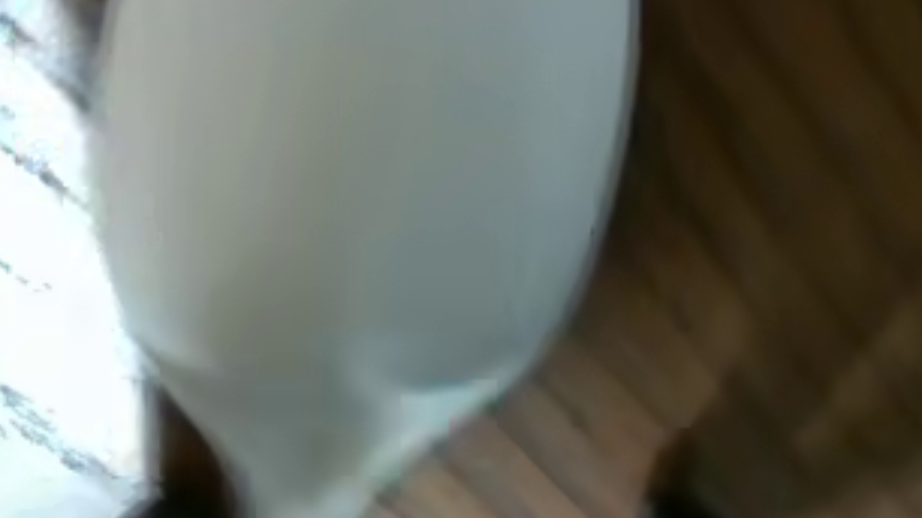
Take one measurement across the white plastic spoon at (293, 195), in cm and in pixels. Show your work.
True span ~ 3.7 cm
Edges: (99, 189), (605, 207)
Span in the image = sqrt((605 - 99)**2 + (207 - 189)**2) = 506 px
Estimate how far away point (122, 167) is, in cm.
7.1
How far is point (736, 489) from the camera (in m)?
0.090
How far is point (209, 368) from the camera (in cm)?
7.9
